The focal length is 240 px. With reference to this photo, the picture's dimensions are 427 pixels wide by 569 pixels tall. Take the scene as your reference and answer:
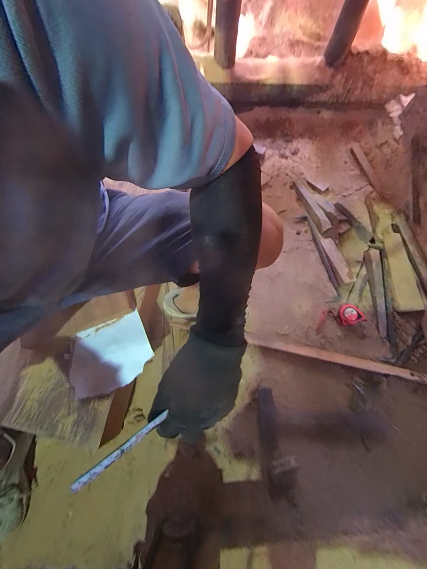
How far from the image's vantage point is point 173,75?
0.16m

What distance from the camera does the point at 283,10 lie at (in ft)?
3.91

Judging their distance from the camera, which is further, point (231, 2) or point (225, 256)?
point (231, 2)

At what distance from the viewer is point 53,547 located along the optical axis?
0.53 meters

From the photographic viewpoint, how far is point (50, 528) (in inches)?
22.58

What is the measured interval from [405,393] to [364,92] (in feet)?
3.96

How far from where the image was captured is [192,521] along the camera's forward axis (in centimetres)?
56.1

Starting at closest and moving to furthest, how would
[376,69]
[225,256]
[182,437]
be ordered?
1. [225,256]
2. [182,437]
3. [376,69]

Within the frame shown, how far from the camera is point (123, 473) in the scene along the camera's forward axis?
0.65m

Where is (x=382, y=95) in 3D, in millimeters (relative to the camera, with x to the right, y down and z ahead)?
(754, -845, 1057)

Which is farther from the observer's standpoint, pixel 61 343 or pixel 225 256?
pixel 61 343

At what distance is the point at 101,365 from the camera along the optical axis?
55.1 cm

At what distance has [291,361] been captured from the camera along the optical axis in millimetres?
747

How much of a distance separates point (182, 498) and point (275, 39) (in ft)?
6.29

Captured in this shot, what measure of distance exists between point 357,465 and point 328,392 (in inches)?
7.38

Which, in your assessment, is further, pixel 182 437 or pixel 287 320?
pixel 287 320

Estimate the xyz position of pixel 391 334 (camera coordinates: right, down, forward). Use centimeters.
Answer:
(59.1, 16.7, 78.5)

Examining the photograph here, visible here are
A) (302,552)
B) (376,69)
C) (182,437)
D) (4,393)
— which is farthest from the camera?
(376,69)

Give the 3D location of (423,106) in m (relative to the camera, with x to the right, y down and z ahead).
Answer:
(0.708, -0.601, 0.799)

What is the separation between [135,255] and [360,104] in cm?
133.3

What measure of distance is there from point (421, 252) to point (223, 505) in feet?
3.37

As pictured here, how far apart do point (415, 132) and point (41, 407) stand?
1.40 meters

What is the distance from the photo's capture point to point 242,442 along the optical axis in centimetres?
65.9
